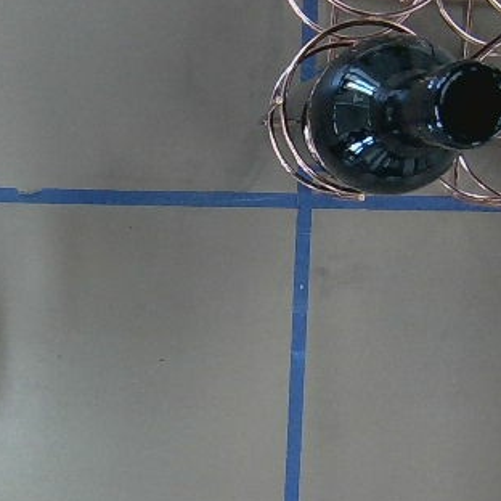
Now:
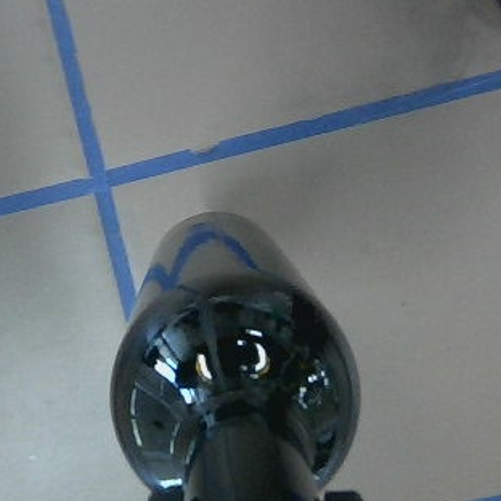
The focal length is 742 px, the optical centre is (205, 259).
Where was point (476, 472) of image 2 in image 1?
out of view
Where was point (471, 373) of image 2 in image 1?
[202, 430]
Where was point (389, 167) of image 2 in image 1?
[174, 246]
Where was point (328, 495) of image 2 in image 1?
on the gripper
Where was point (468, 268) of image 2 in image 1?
[219, 344]
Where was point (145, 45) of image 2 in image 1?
out of view
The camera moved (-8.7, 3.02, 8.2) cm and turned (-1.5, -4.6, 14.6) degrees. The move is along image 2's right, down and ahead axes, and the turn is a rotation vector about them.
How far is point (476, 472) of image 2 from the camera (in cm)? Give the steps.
Match in image 1: out of view, so can't triangulate
Estimated depth ≈ 43.6 cm
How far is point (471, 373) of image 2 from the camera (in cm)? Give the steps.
Match in image 1: (202, 430)
Lens distortion: small
Without the rotation = (202, 430) rotated by (1.5, 4.6, -14.6) degrees = (302, 398)
Shift in x = 302 - 471 = -169 px
Pixels from centre = 302 - 205 = 97 px
Depth = (focal length × move right - pixels from centre × move ahead) / shift = (742 × (-8.7) - 97 × 8.2) / (-169) = (-6455.4 - 795.4) / (-169) = -7250.8 / (-169) = 42.9 cm
